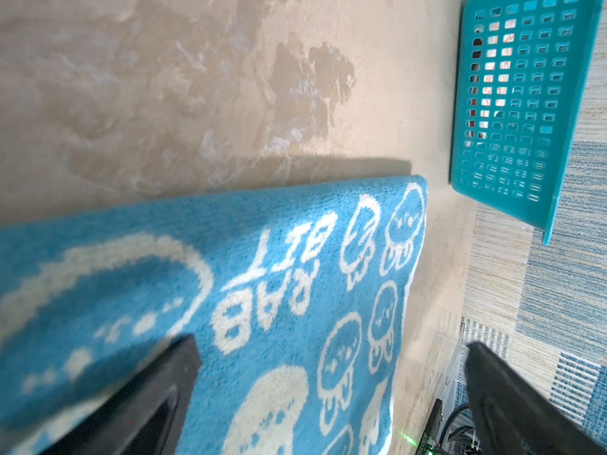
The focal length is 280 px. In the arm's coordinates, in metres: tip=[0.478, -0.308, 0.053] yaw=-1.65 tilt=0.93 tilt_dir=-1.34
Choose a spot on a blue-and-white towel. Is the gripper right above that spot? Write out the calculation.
Blue-and-white towel: pixel (277, 272)
Where the gripper would land: (254, 316)
Gap right in the image ≈ 0.013 m
Gap up in the image ≈ 0.014 m
Image right, in the arm's axes = (cos(yaw), sin(yaw)) = (cos(-1.65), sin(-1.65)) = (-0.079, -0.997)
Image up, in the arm's axes = (-sin(yaw), cos(yaw)) = (0.997, -0.079)
Move = gap right · image right + gap up · image up = 0.013 · (-0.079, -0.997) + 0.014 · (0.997, -0.079) = (0.013, -0.014) m
Goal = tip + move = (0.478, -0.308) + (0.013, -0.014) = (0.491, -0.322) m
Distance to move = √(0.013² + (-0.014)²) = 0.019 m
Lined up (within 0.02 m)? 0.019 < 0.02, so yes
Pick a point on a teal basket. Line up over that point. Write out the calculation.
Teal basket: pixel (530, 20)
Where the gripper would land: (254, 316)
Gap right in the image ≈ 0.252 m
Gap up in the image ≈ 0.155 m
Image right, in the arm's axes = (cos(yaw), sin(yaw)) = (cos(-1.65), sin(-1.65)) = (-0.079, -0.997)
Image up, in the arm's axes = (-sin(yaw), cos(yaw)) = (0.997, -0.079)
Move = gap right · image right + gap up · image up = 0.252 · (-0.079, -0.997) + 0.155 · (0.997, -0.079) = (0.135, -0.263) m
Goal = tip + move = (0.478, -0.308) + (0.135, -0.263) = (0.613, -0.571) m
Distance to move = √(0.135² + (-0.263)²) = 0.296 m
Lined up before moving (within 0.02 m)? 0.296 ≥ 0.02, so no
